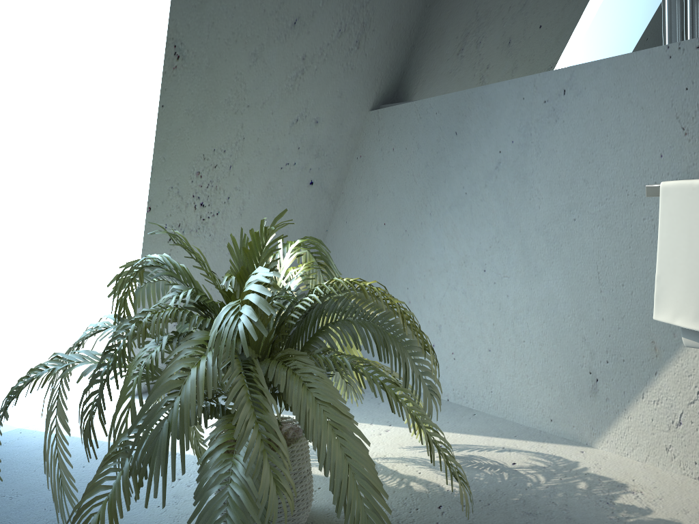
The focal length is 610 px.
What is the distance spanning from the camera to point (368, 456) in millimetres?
1321

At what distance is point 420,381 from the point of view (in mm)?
1629

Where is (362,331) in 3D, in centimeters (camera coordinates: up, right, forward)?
(-18, 3, 159)

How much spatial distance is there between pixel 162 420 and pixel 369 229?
1.63 meters

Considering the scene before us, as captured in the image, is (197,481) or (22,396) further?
(22,396)

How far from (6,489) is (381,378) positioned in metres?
1.55

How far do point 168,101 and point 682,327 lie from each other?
1699 millimetres

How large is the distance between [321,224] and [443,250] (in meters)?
0.75

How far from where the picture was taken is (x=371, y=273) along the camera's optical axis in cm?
278

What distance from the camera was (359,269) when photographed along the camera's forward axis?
2845mm

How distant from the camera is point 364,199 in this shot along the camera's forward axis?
2731 mm

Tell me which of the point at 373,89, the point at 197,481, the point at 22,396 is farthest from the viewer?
the point at 22,396

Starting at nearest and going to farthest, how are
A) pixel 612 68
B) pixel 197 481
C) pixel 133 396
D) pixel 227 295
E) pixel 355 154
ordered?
pixel 197 481
pixel 133 396
pixel 227 295
pixel 612 68
pixel 355 154

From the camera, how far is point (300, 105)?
2.38 meters

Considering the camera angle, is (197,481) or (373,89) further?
(373,89)

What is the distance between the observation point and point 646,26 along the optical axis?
177 cm

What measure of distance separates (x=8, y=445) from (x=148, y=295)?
1.21 metres

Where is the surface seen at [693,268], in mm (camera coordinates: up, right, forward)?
(-16, 830, 1463)

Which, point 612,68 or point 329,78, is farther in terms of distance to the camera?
point 329,78

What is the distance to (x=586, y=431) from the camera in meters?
2.01

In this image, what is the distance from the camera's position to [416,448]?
6.92 ft

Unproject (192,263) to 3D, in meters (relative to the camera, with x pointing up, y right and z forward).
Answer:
(-0.01, -0.68, 2.61)

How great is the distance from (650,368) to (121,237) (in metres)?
2.06
